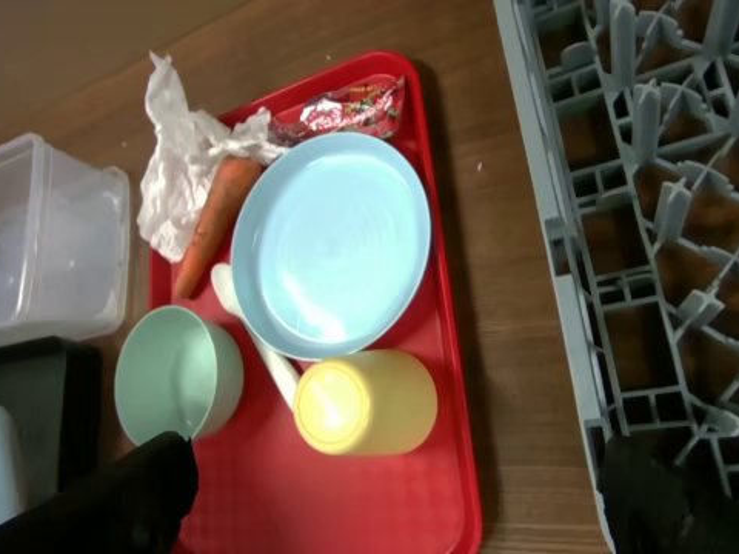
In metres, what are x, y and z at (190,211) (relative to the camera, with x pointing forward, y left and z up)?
(0.473, 0.167, 0.061)

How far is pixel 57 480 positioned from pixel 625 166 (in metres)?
0.536

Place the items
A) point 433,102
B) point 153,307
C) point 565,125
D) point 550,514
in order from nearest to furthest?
1. point 550,514
2. point 565,125
3. point 433,102
4. point 153,307

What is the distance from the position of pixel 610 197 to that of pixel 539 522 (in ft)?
0.678

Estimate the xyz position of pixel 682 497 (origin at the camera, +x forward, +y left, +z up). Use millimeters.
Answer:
(67, -43, -31)

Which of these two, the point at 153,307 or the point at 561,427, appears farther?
the point at 153,307

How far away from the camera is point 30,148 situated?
1.604 feet

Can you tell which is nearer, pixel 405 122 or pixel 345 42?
pixel 405 122

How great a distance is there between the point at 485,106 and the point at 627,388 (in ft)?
0.735

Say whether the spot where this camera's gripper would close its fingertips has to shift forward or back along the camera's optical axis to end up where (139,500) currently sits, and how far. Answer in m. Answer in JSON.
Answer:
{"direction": "back", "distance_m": 0.017}

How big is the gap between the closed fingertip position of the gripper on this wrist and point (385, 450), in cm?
23.9

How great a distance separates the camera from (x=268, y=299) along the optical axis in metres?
0.433

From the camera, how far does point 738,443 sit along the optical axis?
0.254 meters

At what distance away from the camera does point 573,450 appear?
0.305 m

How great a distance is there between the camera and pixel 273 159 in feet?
1.457

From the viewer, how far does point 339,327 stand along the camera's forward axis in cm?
39.7

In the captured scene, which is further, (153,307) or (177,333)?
(153,307)

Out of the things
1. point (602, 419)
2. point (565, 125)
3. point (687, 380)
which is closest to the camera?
point (602, 419)

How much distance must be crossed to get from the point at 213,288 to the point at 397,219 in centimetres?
19.5

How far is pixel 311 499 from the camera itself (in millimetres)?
385

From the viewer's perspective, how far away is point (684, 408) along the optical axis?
10.63 inches

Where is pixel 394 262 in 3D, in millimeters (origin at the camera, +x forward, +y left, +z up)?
(385, -20, 11)

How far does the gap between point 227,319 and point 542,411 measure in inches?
11.10

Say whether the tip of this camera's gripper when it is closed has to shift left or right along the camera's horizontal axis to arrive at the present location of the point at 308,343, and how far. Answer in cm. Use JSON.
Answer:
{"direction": "left", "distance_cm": 5.3}

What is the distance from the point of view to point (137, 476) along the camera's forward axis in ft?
0.253

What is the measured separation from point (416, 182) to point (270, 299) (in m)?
0.162

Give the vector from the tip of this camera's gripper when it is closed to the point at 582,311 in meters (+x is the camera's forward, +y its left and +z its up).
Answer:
(0.136, -0.096, 0.018)
